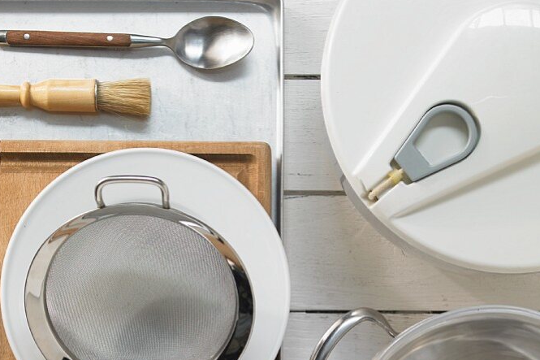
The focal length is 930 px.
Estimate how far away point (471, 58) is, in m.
0.61
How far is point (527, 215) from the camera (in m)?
0.62
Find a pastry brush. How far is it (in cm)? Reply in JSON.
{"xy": [42, 95], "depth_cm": 70.3}
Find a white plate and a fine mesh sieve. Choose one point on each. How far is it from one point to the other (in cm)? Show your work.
White plate: at (196, 202), depth ~ 68.7 cm
Fine mesh sieve: at (139, 314), depth ~ 65.8 cm
Gap across the image ~ 9.3 cm
Depth gap = 68.7 - 65.8 = 2.9 cm
Total distance = sqrt(gap across the image**2 + depth gap**2) = sqrt(9.3**2 + 2.9**2) = 9.7 cm
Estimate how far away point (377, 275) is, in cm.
72.8
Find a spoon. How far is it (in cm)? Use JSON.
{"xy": [184, 43], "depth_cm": 71.8}
